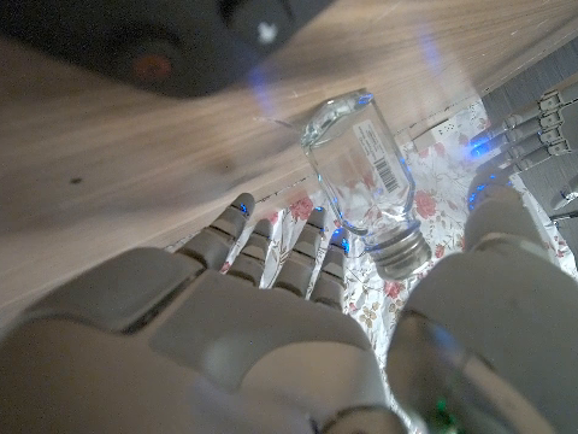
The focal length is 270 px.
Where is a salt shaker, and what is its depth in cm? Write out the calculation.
Location: (361, 169)
Edge pixels: (332, 207), (408, 170)
Apparent size = sqrt((408 - 332)**2 + (207 - 170)**2) = 85 px
True size ~ 4.6 cm
Depth = focal length * true size / apparent size = 270 * 4.6 / 85 = 14.6 cm
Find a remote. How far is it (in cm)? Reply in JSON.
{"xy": [202, 35], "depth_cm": 6.1}
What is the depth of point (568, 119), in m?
0.35
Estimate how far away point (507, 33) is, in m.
0.22
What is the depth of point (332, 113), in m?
0.14
